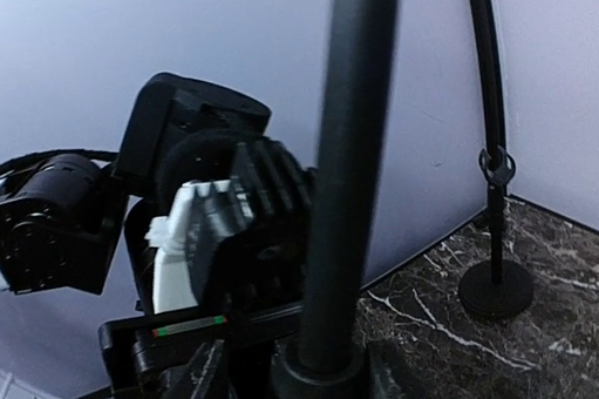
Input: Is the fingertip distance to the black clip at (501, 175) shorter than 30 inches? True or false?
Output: True.
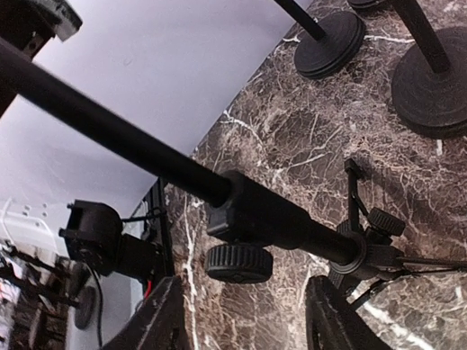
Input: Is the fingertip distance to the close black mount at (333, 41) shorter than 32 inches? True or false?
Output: True.
